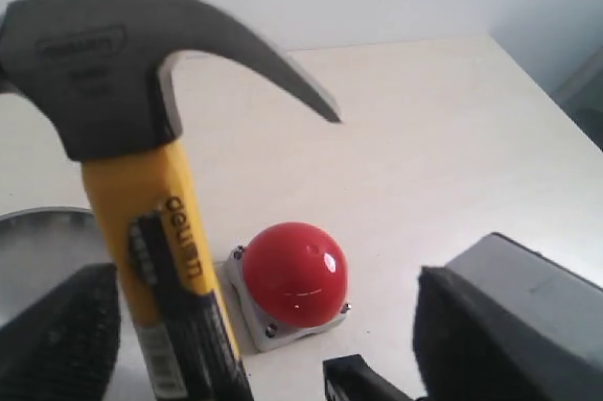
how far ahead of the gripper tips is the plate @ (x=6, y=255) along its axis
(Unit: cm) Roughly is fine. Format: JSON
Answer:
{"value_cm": 24}
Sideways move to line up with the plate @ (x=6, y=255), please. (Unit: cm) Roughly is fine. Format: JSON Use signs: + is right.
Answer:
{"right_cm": -20}
